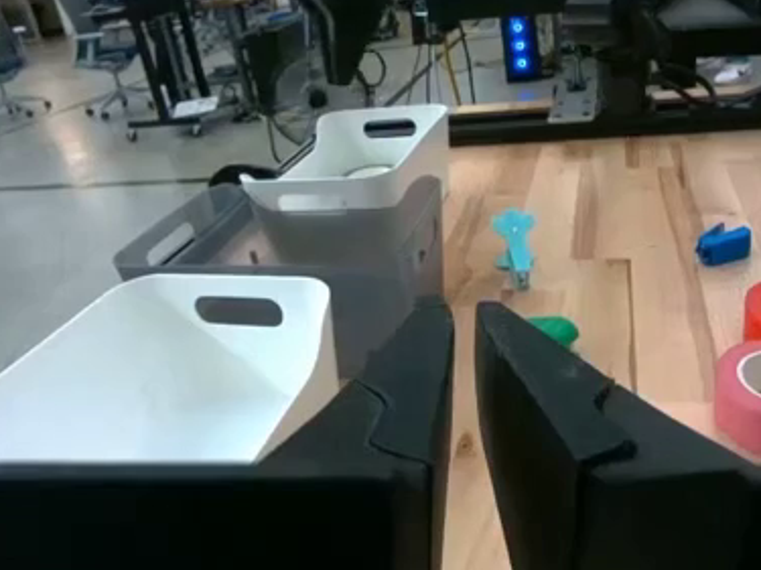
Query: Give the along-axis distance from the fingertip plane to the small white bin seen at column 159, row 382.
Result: 26.1 centimeters.
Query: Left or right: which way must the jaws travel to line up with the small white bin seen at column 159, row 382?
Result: Left.
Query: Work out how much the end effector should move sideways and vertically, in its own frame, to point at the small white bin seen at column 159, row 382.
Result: 16.7 centimeters to the left, then 19.0 centimeters down.
